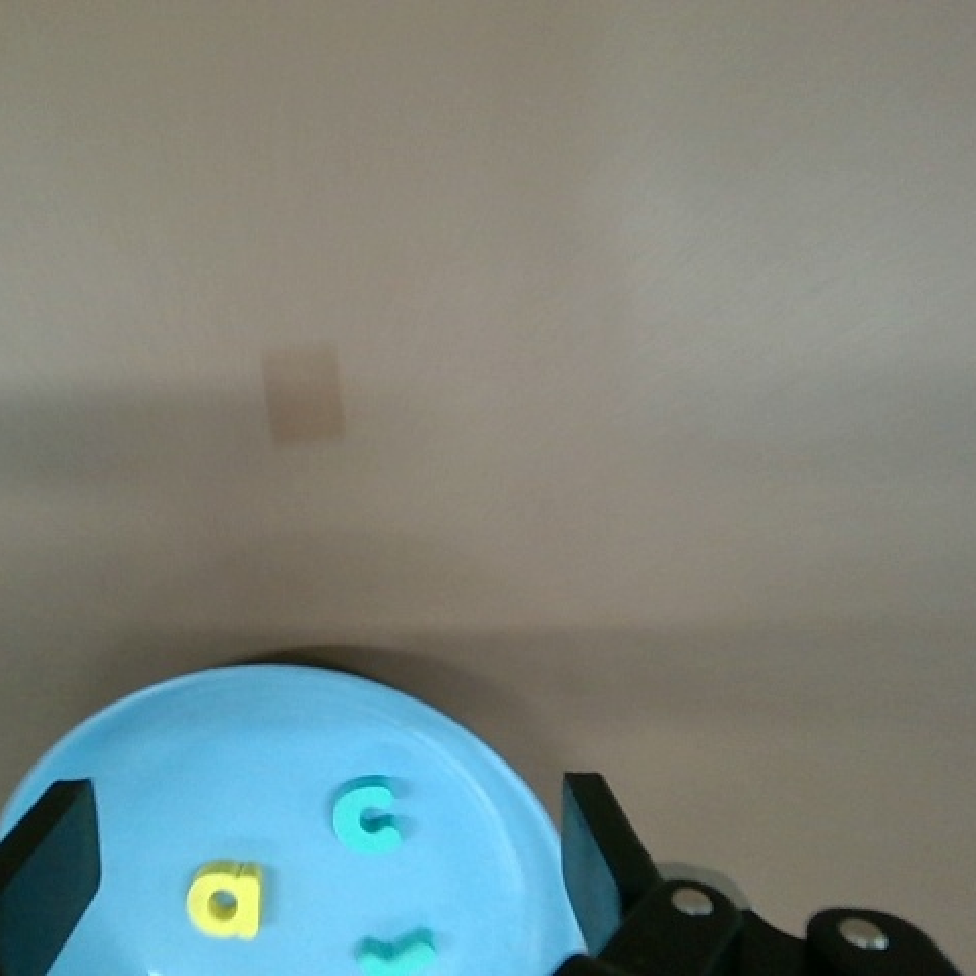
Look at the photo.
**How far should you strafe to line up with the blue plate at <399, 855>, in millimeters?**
15mm to the right, roughly.

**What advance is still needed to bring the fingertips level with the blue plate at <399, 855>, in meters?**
About 0.101m, forward only.

